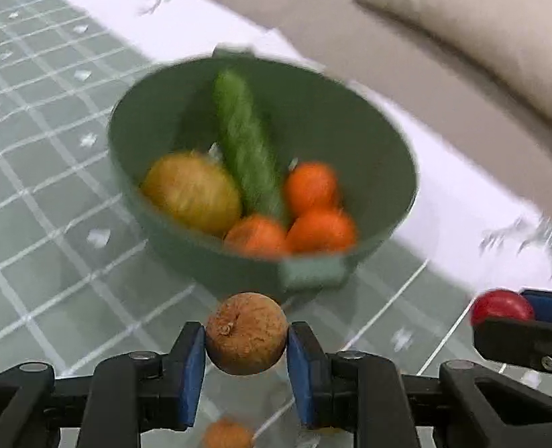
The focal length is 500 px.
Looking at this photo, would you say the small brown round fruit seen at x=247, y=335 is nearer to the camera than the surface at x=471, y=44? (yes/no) yes
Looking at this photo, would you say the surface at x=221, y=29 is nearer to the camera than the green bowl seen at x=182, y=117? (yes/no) no
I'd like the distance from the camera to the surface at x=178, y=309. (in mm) 300 mm
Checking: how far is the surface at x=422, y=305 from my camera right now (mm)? 339 mm
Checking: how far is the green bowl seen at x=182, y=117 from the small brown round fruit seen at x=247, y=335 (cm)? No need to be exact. 26 cm
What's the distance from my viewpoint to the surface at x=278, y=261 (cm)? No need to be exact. 24 cm
